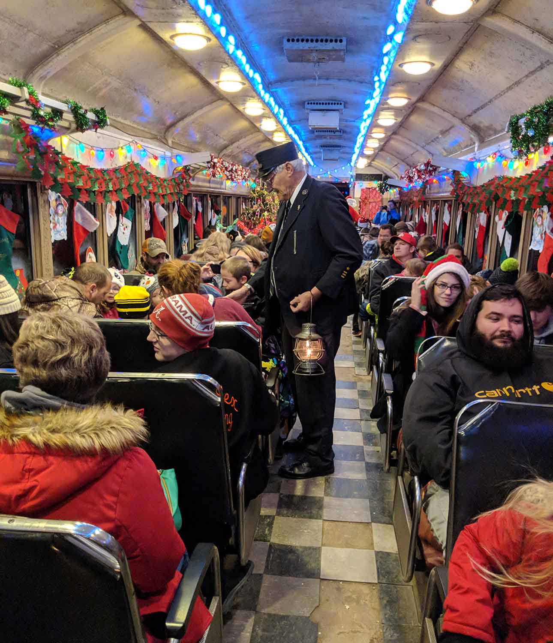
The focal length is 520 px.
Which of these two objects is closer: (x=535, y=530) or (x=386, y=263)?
(x=535, y=530)

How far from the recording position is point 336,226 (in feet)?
9.61

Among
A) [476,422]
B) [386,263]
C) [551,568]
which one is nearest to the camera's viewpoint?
[551,568]

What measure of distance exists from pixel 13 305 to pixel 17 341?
4.28 feet

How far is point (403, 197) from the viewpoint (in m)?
16.4

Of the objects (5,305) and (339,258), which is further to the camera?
(339,258)

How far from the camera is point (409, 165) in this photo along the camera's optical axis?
634 inches

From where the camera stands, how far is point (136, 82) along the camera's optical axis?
5.96m

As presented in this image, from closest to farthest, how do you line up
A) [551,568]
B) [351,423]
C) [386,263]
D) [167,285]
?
[551,568], [167,285], [351,423], [386,263]

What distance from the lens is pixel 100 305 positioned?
346 centimetres

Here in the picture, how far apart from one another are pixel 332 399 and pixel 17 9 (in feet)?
11.3

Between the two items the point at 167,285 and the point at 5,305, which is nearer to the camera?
the point at 5,305

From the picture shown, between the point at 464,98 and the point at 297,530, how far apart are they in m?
6.44

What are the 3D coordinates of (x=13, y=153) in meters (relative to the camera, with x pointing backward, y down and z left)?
(-4.03, -1.30, 2.03)

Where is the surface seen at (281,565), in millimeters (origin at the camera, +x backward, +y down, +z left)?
(-2496, 1169, -24)

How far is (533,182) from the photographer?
15.1ft

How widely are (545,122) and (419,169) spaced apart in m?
6.76

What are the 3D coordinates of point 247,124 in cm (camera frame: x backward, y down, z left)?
(-1098, -414, 60)

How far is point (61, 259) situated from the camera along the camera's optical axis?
210 inches

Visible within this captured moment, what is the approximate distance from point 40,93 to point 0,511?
14.4 ft

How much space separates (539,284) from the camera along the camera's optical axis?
2635mm

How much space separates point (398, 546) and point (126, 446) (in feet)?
5.64

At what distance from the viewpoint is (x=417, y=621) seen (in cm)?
215
